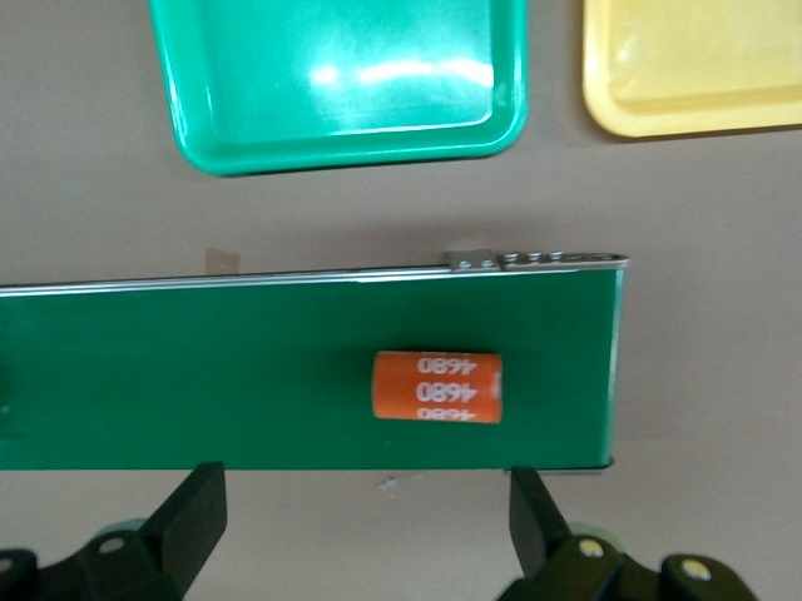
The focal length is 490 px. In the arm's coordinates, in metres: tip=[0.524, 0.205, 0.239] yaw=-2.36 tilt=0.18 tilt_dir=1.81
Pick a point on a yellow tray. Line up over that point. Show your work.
Yellow tray: pixel (678, 65)
Going straight down, the gripper lands at: (409, 322)
Gap right in the picture ≈ 0.182 m
Gap up in the picture ≈ 0.170 m
Picture right, in the arm's axes = (cos(yaw), sin(yaw)) = (cos(-2.36), sin(-2.36)) = (-0.710, -0.704)
Picture up, in the arm's axes = (-sin(yaw), cos(yaw)) = (0.704, -0.710)
Move = gap right · picture right + gap up · picture up = 0.182 · (-0.710, -0.704) + 0.170 · (0.704, -0.710) = (-0.010, -0.249) m
Target = tip + move = (0.524, 0.205) + (-0.010, -0.249) = (0.514, -0.044) m
Distance to move = √((-0.010)² + (-0.249)²) = 0.249 m
Lined up already (within 0.02 m)? 0.249 ≥ 0.02, so no
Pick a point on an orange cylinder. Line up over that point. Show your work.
Orange cylinder: pixel (432, 387)
Going straight down, the gripper lands at: (409, 322)
Gap right in the picture ≈ 0.018 m
Gap up in the picture ≈ -0.030 m
Picture right, in the arm's axes = (cos(yaw), sin(yaw)) = (cos(-2.36), sin(-2.36)) = (-0.710, -0.704)
Picture up, in the arm's axes = (-sin(yaw), cos(yaw)) = (0.704, -0.710)
Move = gap right · picture right + gap up · picture up = 0.018 · (-0.710, -0.704) + (-0.030) · (0.704, -0.710) = (-0.034, 0.009) m
Target = tip + move = (0.524, 0.205) + (-0.034, 0.009) = (0.490, 0.214) m
Distance to move = √((-0.034)² + 0.009²) = 0.035 m
Lined up already (within 0.02 m)? 0.035 ≥ 0.02, so no
